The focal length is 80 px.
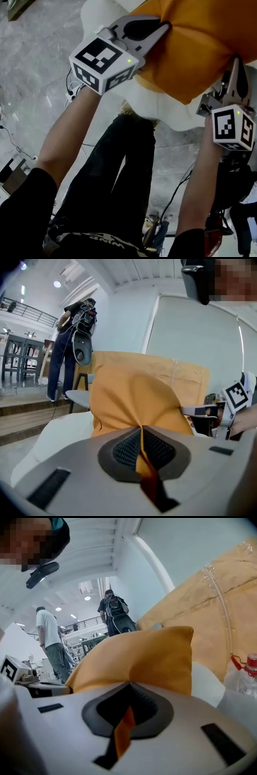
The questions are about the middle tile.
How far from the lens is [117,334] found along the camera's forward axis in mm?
1040

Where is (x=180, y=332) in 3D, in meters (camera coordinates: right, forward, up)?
(0.755, 0.827, 0.858)

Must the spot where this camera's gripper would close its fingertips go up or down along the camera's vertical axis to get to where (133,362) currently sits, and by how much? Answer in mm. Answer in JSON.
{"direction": "up", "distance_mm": 362}

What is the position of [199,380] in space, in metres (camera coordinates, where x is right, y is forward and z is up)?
(0.745, 0.592, 0.080)

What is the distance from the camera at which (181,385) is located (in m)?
0.68

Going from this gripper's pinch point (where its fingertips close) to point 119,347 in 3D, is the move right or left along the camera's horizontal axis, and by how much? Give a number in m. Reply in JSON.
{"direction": "left", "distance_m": 0.170}

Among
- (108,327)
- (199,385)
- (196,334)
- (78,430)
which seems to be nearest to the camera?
(78,430)

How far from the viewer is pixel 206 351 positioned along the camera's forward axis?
683 millimetres

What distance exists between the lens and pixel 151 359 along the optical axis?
0.81m

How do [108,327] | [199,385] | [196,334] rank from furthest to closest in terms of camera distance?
1. [108,327]
2. [196,334]
3. [199,385]

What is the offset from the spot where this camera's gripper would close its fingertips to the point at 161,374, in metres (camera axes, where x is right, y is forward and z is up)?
(0.329, 0.656, 0.195)

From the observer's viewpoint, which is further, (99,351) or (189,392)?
(99,351)

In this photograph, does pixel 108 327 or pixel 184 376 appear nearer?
pixel 184 376

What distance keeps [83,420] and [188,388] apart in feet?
2.91

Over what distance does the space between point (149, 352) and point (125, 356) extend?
382 millimetres

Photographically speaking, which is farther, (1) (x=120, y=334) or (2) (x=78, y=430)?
(1) (x=120, y=334)

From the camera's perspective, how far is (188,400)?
0.64 meters

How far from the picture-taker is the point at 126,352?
36.86 inches

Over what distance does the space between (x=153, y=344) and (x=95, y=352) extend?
0.94 m

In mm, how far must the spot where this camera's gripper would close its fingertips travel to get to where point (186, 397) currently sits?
793

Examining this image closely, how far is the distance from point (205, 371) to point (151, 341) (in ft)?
2.79

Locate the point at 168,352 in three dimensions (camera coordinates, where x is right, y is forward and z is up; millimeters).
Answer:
(557, 916, 493)

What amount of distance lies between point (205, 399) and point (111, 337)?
5.588ft

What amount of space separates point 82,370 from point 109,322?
3.245 feet

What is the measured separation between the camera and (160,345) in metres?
0.96

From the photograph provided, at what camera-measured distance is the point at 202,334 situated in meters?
0.68

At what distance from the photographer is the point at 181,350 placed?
846mm
